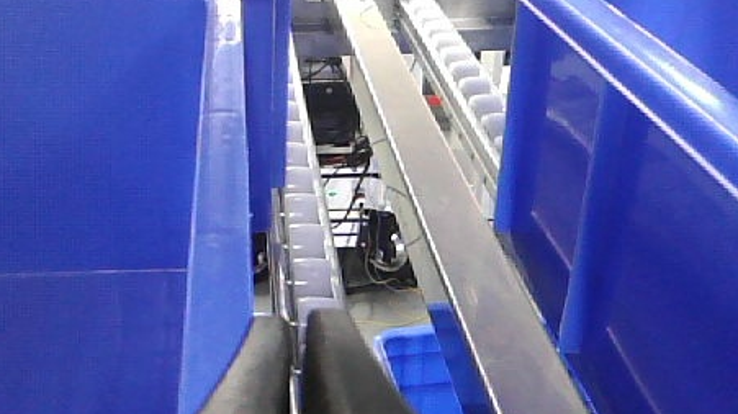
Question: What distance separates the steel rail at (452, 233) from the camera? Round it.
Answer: 17 inches

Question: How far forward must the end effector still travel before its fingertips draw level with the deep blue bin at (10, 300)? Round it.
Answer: 10 inches

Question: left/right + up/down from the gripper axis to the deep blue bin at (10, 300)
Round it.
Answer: left by 6 inches, then down by 6 inches

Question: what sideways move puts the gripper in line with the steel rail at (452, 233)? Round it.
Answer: right by 3 inches

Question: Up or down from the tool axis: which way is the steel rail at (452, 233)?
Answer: down

